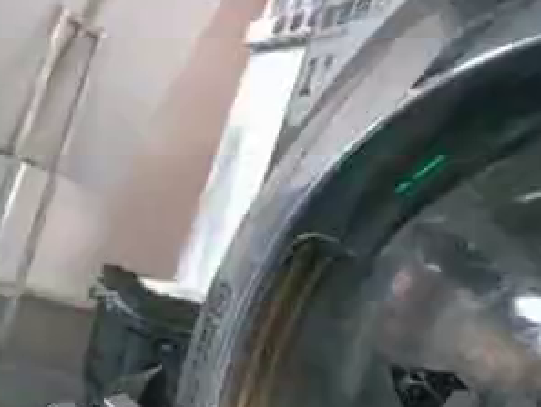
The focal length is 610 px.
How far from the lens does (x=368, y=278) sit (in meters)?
0.412

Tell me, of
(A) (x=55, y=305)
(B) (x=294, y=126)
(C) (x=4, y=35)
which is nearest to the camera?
(B) (x=294, y=126)

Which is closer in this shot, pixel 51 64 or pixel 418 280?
pixel 418 280

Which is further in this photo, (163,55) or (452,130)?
(163,55)

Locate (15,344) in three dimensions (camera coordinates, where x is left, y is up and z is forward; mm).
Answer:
(949, -520, 2185)

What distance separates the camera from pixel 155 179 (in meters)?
3.164

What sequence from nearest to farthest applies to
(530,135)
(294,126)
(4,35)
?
(530,135) < (294,126) < (4,35)

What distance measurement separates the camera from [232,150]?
219.7 centimetres

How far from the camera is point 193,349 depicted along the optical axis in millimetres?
438

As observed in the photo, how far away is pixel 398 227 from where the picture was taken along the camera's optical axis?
394 millimetres

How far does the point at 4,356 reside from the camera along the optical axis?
6.542 ft

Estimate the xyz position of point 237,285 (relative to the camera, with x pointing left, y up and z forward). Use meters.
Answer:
(0.023, -0.058, 0.420)

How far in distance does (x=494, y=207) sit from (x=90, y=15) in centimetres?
126.4

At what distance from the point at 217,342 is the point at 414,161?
7.17 inches

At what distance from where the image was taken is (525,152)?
1.112ft

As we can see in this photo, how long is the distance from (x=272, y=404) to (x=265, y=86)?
1.759 meters

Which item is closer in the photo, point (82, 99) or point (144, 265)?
point (82, 99)

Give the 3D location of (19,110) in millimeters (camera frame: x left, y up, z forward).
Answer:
(575, 211, 1375)

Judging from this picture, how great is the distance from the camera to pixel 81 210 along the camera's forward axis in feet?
9.926

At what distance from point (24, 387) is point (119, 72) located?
994 mm

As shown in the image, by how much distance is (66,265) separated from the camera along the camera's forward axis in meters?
3.026

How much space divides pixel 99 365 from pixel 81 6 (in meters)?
0.955

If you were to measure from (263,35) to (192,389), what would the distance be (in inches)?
70.02
